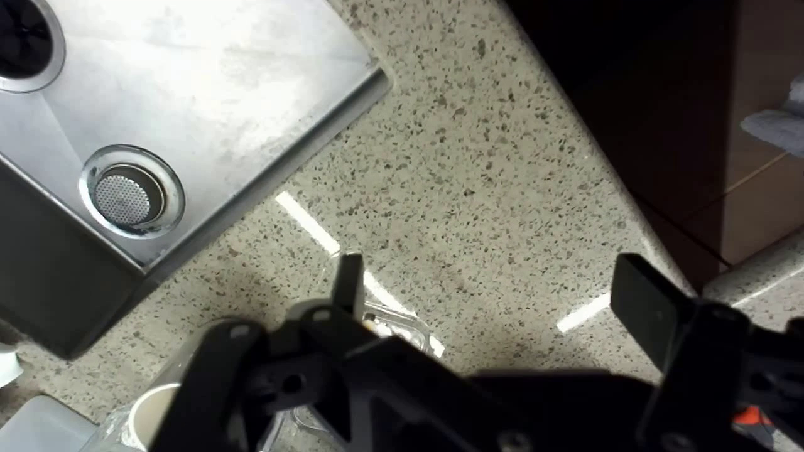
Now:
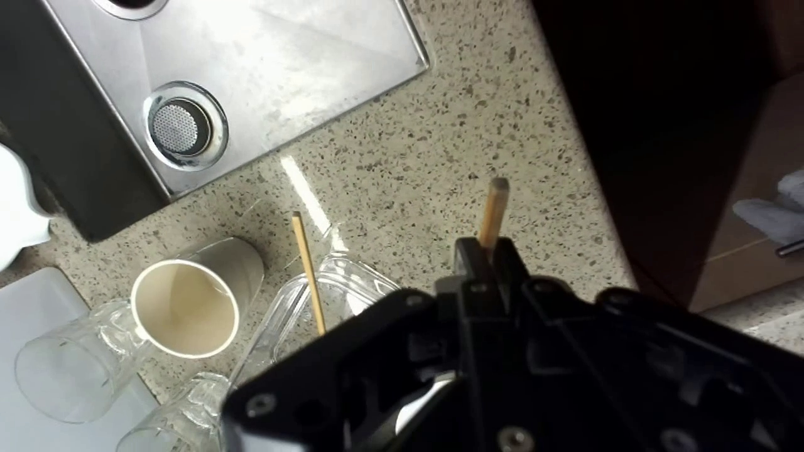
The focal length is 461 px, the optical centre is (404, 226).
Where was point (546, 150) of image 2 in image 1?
[545, 145]
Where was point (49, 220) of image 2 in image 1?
[15, 352]
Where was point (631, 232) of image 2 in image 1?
[633, 167]
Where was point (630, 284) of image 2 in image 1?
[664, 259]
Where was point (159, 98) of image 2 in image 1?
[94, 169]
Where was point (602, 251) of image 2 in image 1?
[628, 234]
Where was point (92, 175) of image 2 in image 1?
[47, 281]
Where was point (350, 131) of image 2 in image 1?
[318, 178]
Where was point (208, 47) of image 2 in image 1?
[128, 100]
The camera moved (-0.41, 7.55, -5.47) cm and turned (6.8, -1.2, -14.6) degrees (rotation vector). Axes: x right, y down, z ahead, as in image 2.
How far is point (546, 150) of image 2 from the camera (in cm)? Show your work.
Same point in image 1: (545, 145)
Lens distortion: small
With the camera's turn undone = (545, 145) rotated by (-6.8, 1.2, 14.6) degrees = (563, 239)
Disparity in y = 239 - 150 = 89 px
Pixels from centre = 239 - 226 = 13 px
Depth = (focal length * move down - pixels from centre * move ahead) / disparity = (461 * 7.55 - 13 * (-5.47)) / 89 = (3480.55 - (-71.11)) / 89 = 3551.66 / 89 = 39.9 cm
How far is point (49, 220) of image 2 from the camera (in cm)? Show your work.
Same point in image 1: (15, 352)
Lens distortion: small
With the camera's turn undone = (15, 352) rotated by (-6.8, 1.2, 14.6) degrees = (-5, 306)
Disparity in y = 306 - 220 = 86 px
Pixels from centre = 306 - 226 = 80 px
Depth = (focal length * move down - pixels from centre * move ahead) / disparity = (461 * 7.55 - 80 * (-5.47)) / 86 = (3480.55 - (-437.6)) / 86 = 3918.15 / 86 = 45.6 cm
